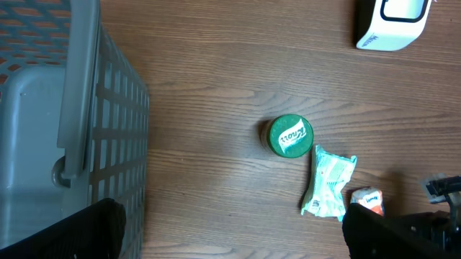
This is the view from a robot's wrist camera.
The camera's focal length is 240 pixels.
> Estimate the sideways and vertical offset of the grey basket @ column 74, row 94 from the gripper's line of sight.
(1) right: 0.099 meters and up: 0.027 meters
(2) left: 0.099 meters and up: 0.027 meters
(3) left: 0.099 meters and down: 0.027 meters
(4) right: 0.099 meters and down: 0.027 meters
2
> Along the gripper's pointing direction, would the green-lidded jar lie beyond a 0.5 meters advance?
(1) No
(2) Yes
1
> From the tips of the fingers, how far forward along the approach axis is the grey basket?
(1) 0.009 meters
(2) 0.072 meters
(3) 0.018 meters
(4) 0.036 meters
2
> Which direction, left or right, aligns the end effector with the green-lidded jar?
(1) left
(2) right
2
